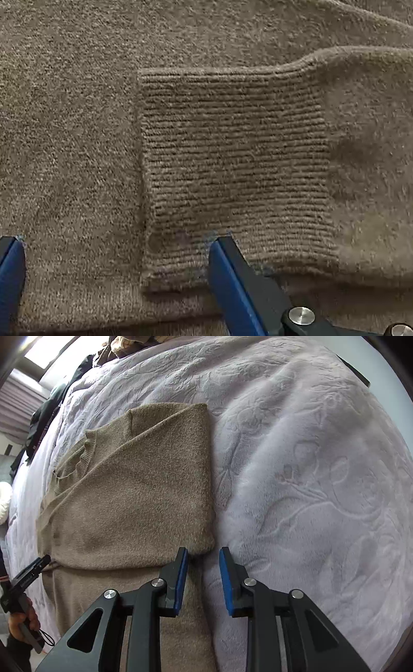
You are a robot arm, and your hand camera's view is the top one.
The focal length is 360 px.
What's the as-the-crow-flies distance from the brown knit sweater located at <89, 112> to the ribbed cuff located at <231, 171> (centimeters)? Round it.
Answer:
5 centimetres
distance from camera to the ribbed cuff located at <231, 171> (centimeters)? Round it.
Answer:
13 centimetres
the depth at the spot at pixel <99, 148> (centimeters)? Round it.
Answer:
12 centimetres
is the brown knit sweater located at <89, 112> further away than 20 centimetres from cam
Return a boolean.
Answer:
false
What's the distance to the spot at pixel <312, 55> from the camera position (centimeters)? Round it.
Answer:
14 centimetres
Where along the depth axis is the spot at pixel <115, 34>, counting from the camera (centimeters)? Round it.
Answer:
13 centimetres
